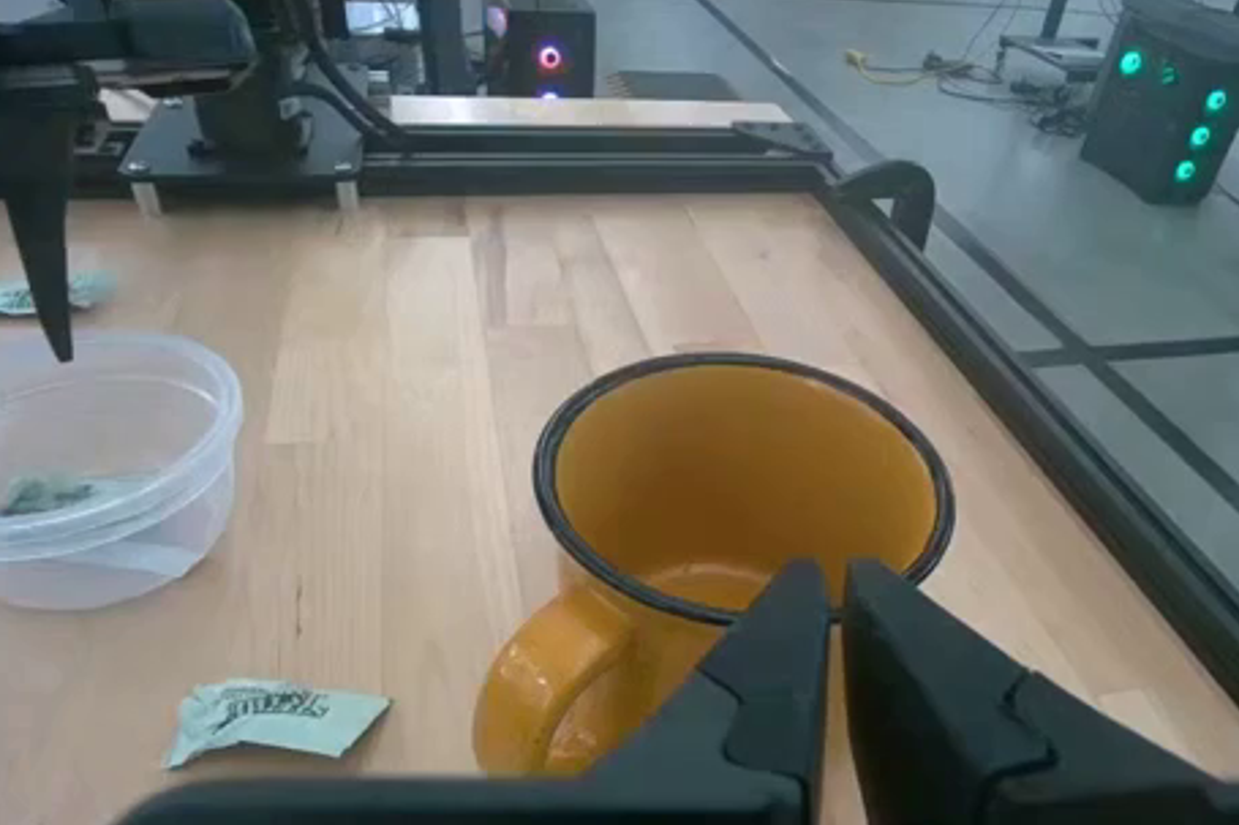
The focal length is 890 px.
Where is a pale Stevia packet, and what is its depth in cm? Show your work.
Position in the image: (262, 712)
Edges: (178, 724), (382, 710)
Span in the image = √((382 - 178)² + (724 - 710)²) = 204 px
True span ≈ 5.8 cm
Depth = focal length × true span / span in the image = 890 × 5.8 / 204 = 25.3 cm
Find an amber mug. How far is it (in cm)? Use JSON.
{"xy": [728, 464], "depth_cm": 28.8}
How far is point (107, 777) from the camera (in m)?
0.249
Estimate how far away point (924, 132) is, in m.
3.541
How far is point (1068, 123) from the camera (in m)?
3.698
